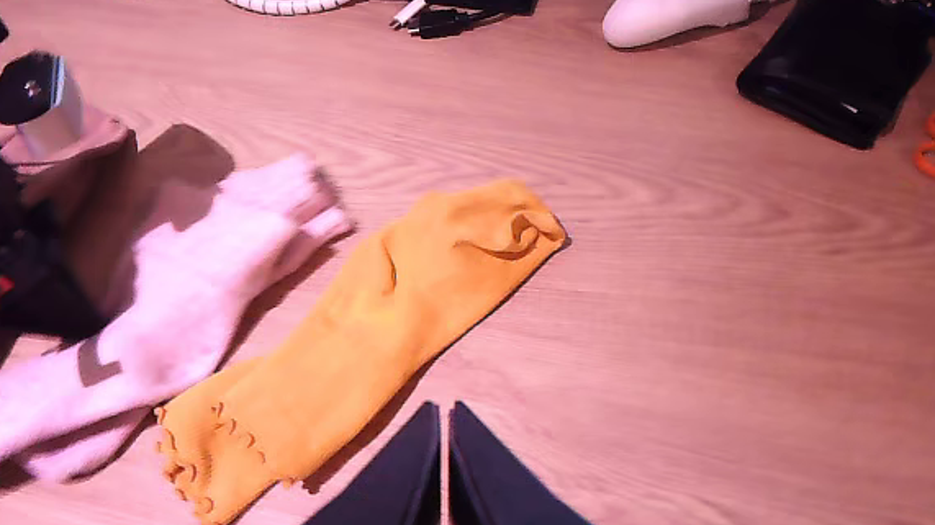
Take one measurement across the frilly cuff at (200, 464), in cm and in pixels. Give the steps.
True size: about 4.9 cm
Endpoints: (174, 485), (246, 428)
Apparent size = sqrt((246 - 174)^2 + (485 - 428)^2) = 92 px
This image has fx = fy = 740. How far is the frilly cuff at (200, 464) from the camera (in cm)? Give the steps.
Depth = focal length * true size / apparent size = 740 * 4.9 / 92 = 39.4 cm
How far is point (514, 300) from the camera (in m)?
0.434
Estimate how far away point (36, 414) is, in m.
0.396
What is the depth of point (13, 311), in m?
0.405
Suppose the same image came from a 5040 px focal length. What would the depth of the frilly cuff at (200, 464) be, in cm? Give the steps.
Depth = focal length * true size / apparent size = 5040 * 4.9 / 92 = 268.4 cm
